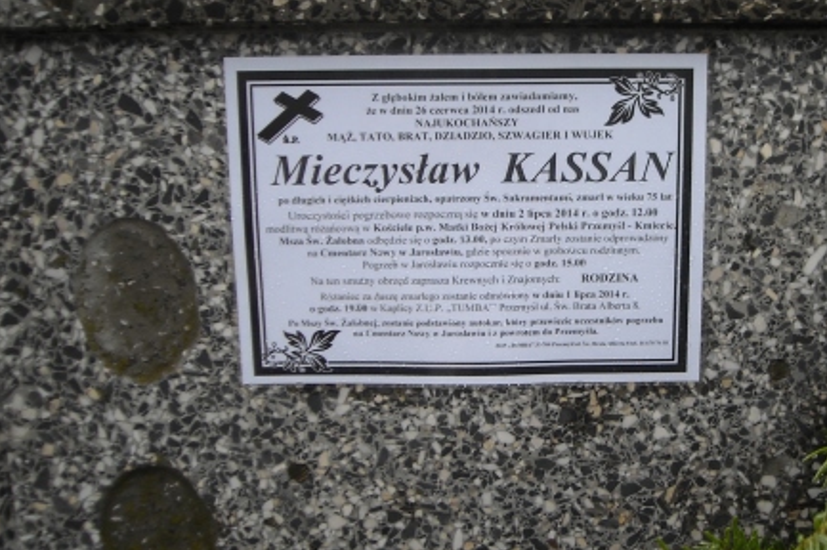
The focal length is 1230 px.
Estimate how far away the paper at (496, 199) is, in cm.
78.0
